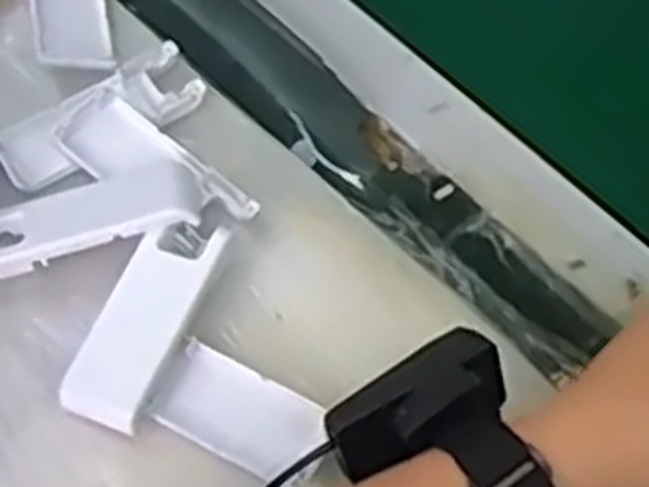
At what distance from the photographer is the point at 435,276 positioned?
1.596 ft

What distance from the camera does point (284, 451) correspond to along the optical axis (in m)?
0.43

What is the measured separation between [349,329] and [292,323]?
0.03 metres

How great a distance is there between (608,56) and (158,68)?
0.24m

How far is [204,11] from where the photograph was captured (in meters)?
0.57

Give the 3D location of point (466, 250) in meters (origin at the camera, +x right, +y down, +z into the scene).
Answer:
(0.066, 0.004, 0.505)

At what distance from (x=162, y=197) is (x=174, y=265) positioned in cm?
4.0

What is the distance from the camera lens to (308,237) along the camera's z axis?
1.602 ft

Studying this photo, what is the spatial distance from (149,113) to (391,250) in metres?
0.14

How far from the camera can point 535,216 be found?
0.51m

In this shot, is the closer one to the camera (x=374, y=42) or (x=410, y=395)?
(x=410, y=395)

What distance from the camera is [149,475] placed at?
1.408 feet

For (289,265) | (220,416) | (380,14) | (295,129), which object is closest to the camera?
(220,416)

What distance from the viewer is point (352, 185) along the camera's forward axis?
51.8cm

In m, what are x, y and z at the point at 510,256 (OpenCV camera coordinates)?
(0.086, 0.006, 0.502)

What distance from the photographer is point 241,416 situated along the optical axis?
0.44 meters

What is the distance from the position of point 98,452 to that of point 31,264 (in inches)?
3.66

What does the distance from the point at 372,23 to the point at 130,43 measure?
0.13 meters

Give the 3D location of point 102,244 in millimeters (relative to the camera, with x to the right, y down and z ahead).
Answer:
(-100, 0, 470)

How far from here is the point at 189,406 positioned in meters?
0.44

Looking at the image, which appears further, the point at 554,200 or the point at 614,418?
the point at 554,200

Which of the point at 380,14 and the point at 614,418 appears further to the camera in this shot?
the point at 380,14

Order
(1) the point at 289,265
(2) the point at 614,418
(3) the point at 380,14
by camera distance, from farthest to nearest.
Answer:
(3) the point at 380,14 > (1) the point at 289,265 > (2) the point at 614,418
